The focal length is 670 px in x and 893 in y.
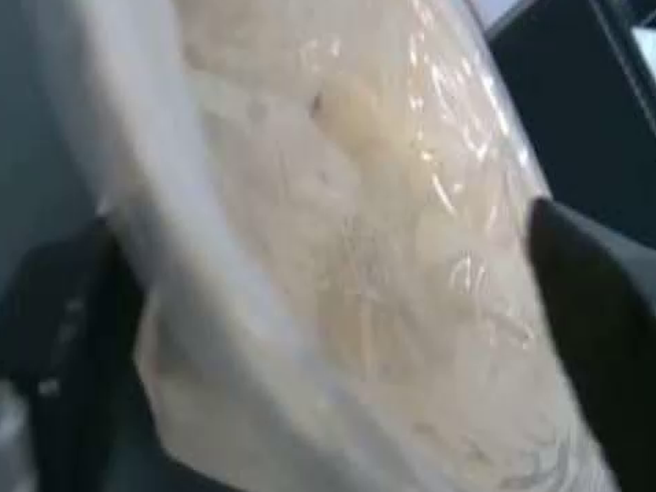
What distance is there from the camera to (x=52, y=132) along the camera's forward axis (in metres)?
0.165

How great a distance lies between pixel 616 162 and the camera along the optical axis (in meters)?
0.364

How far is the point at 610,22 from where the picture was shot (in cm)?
34.9

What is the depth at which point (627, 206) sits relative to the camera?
1.212 feet

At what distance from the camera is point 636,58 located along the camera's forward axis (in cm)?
36.2

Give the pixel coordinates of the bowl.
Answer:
(321,198)

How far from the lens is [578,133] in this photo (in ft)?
1.203

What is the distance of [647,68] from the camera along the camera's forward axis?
1.223 feet
